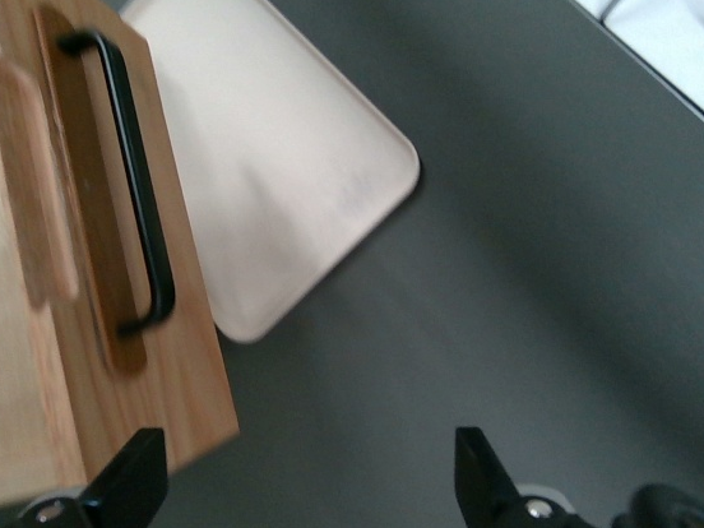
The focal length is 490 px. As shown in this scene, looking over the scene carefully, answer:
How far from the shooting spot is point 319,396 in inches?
19.45

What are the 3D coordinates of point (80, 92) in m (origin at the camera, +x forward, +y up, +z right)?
(0.270, 0.096, -0.152)

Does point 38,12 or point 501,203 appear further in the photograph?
point 501,203

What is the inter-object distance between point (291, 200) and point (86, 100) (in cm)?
25.3

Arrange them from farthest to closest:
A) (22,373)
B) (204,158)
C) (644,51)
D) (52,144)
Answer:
(204,158) > (644,51) > (22,373) > (52,144)

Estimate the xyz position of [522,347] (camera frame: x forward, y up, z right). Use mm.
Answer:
(451, -76, 155)

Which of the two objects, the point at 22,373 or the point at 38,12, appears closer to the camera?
the point at 38,12

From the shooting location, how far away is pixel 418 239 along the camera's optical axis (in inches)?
18.74

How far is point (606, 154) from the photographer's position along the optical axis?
1.444 feet

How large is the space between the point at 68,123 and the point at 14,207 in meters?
0.060

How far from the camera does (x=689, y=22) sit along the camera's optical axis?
0.426 metres

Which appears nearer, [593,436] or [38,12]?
[38,12]

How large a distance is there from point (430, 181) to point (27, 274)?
0.352 m

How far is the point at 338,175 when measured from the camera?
1.626 feet

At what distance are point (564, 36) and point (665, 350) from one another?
29.2 cm

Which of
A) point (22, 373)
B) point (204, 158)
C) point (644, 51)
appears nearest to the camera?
point (22, 373)

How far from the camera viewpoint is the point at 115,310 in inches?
9.73

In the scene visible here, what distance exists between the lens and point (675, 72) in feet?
1.403

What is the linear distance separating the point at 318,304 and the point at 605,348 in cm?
26.6

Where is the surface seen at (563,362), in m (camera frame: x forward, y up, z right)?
(0.443, -0.089, 0.189)

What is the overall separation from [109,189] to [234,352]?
0.284 metres

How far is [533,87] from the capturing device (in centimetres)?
45.6

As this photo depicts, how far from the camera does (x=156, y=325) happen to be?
256 millimetres
